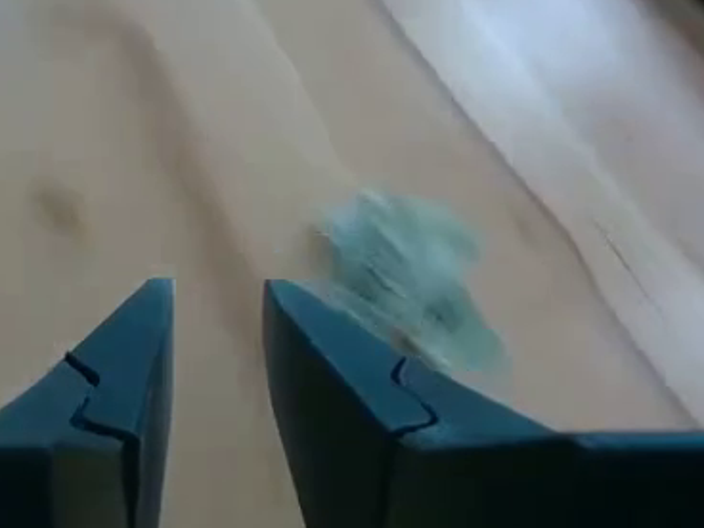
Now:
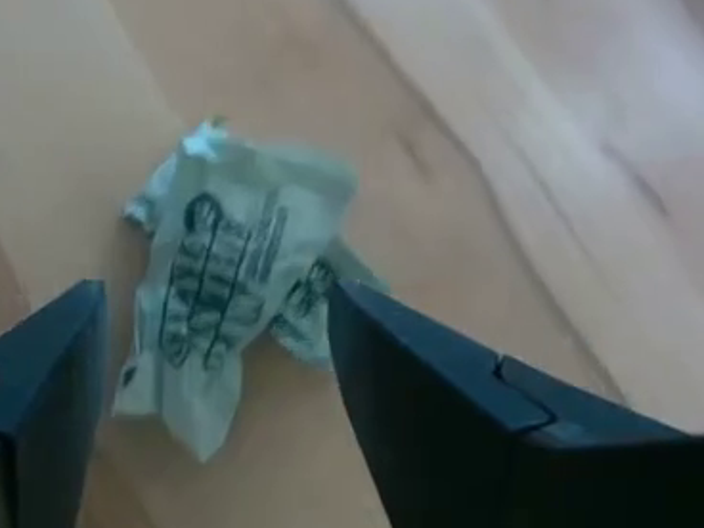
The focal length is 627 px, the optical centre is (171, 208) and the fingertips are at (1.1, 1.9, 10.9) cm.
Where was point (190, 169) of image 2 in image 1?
[368, 213]
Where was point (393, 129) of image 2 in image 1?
[510, 214]
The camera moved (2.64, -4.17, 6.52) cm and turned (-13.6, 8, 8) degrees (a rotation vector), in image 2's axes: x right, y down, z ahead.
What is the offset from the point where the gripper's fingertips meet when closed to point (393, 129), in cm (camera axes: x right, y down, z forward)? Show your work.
Match in image 1: (510, 214)
Lens distortion: small
Without the rotation = (510, 214) rotated by (13.6, -8, -8) degrees = (401, 27)
Shift in y = 27 − 129 = -102 px
Pixels from centre = 27 − 208 = -181 px
Depth = (focal length × move down − pixels from centre × move ahead) ÷ shift = (627 × (-4.17) − (-181) × 6.52) ÷ (-102) = (-2614.59 − (-1180.12)) ÷ (-102) = -1434.47 ÷ (-102) = 14.1 cm
Right of the camera = (x − centre x) × depth ÷ focal length = (393 − 171) × 14.1 ÷ 627 = 5.0 cm
Down from the camera = (y − centre y) × depth ÷ focal length = (129 − 208) × 14.1 ÷ 627 = -1.8 cm
Offset = (right, down, depth) − fingertips = (5.0, -1.8, 14.1) − (1.1, 1.9, 10.9) = (3.9, -3.7, 3.2) cm
Between the fingers? no
